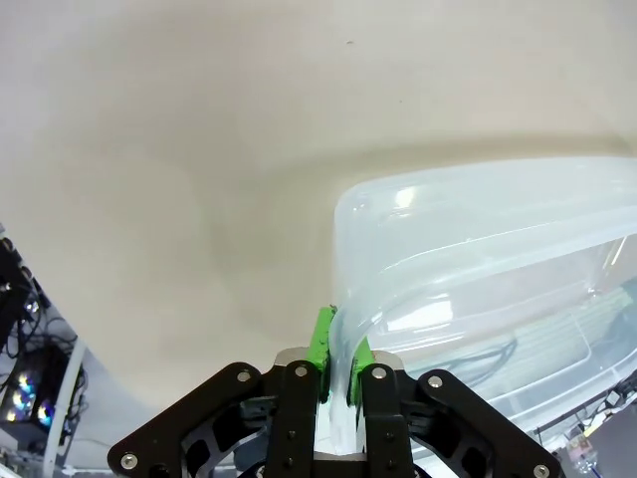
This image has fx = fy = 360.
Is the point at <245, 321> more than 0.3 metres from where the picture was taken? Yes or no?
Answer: no
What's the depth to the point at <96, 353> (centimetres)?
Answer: 25 centimetres.
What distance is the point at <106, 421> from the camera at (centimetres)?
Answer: It's roughly 166 centimetres from the lens.
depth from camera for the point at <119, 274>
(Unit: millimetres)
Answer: It's roughly 208 millimetres from the lens.
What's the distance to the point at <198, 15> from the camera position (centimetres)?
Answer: Its depth is about 13 centimetres.
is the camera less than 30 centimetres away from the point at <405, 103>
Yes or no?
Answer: yes
